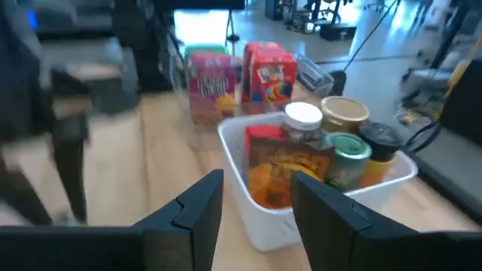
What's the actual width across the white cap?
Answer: 4.3 centimeters
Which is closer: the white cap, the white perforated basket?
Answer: The white perforated basket
